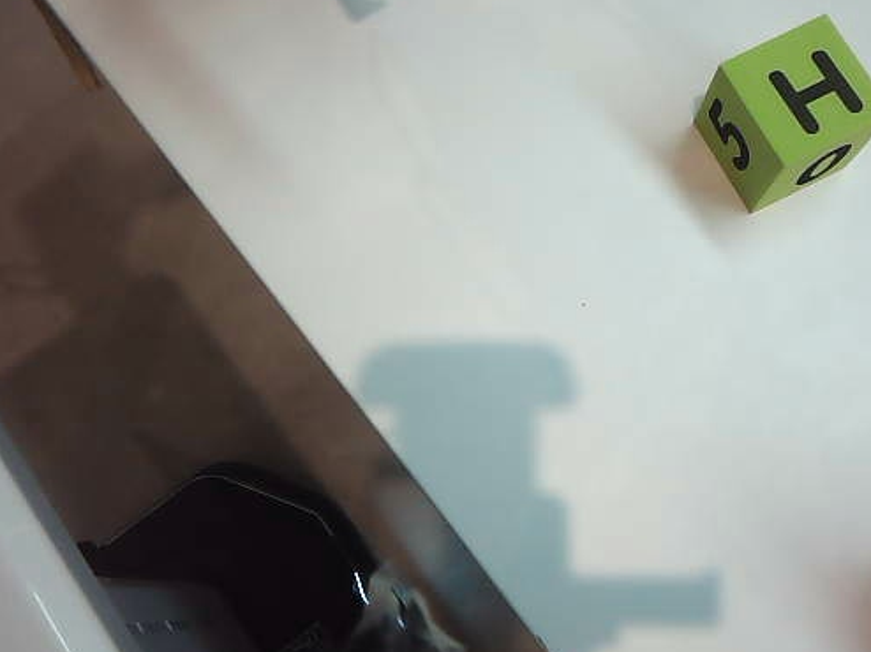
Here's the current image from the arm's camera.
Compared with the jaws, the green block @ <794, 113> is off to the right.
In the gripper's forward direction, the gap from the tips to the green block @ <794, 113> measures 25 centimeters.
